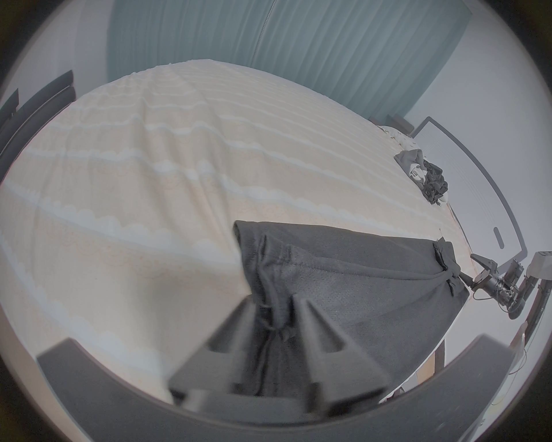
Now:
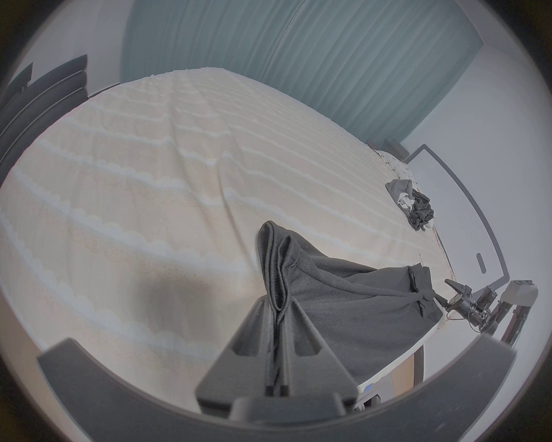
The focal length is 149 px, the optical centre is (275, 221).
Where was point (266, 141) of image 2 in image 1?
[251, 110]
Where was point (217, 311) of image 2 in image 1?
[168, 308]
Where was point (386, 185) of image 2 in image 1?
[395, 157]
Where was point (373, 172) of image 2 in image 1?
[380, 145]
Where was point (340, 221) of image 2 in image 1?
[348, 188]
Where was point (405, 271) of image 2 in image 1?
[431, 247]
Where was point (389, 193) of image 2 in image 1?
[399, 165]
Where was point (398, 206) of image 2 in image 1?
[410, 178]
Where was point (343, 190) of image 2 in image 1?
[348, 156]
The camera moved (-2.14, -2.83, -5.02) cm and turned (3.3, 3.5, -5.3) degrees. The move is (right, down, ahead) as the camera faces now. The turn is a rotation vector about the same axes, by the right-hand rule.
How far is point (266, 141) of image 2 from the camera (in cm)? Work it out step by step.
In image 1: (251, 110)
Lens distortion: too large to triangulate
Depth ≈ 31.1 cm
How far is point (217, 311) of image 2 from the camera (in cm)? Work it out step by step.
In image 1: (168, 308)
Lens distortion: too large to triangulate
Depth ≈ 11.1 cm
